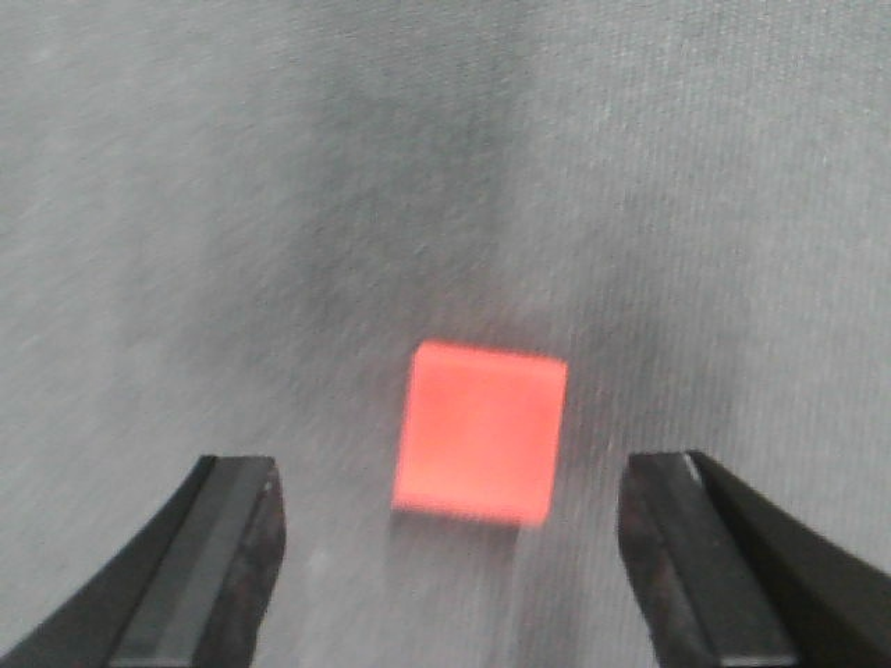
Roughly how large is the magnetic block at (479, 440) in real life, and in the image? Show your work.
Actual size ≈ 3.5 cm
Endpoints: (468, 517), (492, 351)
Size in pixels = sqrt((492 - 468)^2 + (517 - 351)^2) = 168 px
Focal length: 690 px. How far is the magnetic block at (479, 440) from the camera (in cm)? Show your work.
Distance from the camera = focal length * actual size / size in pixels = 690 * 3.5 / 168 = 14.4 cm
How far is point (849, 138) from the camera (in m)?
0.180
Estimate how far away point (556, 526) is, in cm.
17.9
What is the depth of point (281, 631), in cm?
17.8
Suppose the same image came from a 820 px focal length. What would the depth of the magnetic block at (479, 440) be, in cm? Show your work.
Distance from the camera = focal length * actual size / size in pixels = 820 * 3.5 / 168 = 17.1 cm
